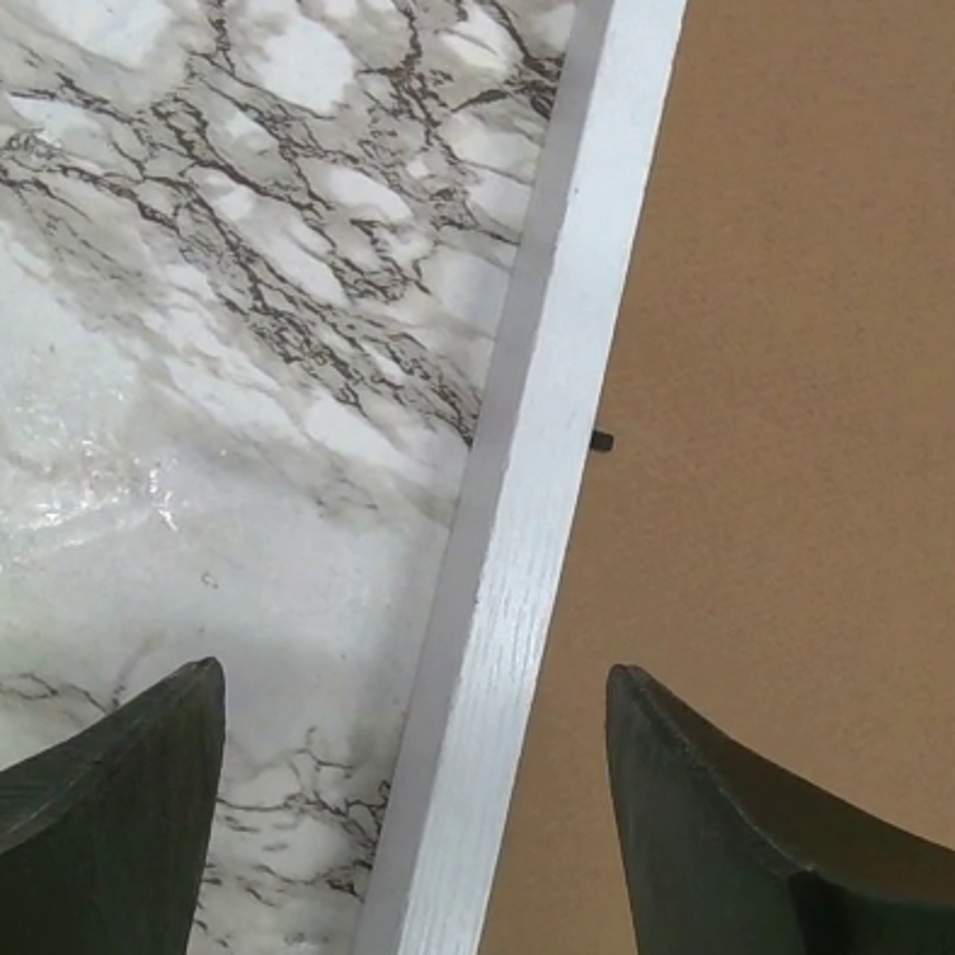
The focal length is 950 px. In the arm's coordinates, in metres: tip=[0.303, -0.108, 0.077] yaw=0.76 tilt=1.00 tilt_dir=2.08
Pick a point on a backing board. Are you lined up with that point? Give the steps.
Backing board: pixel (885, 459)
Where the gripper would land if lowered vertically: (322, 674)
Gap right in the picture ≈ 0.140 m
Gap up in the picture ≈ 0.053 m
Picture right, in the arm's axes = (cos(yaw), sin(yaw)) = (cos(0.76), sin(0.76)) = (0.725, 0.689)
Picture up, in the arm's axes = (-sin(yaw), cos(yaw)) = (-0.689, 0.725)
Move = gap right × picture right + gap up × picture up = 0.140 × (0.725, 0.689) + 0.053 × (-0.689, 0.725) = (0.065, 0.135) m
Goal = tip + move = (0.303, -0.108) + (0.065, 0.135) = (0.368, 0.027) m
Distance to move = √(0.065² + 0.135²) = 0.150 m
Lined up (within 0.02 m)? 0.150 ≥ 0.02, so no
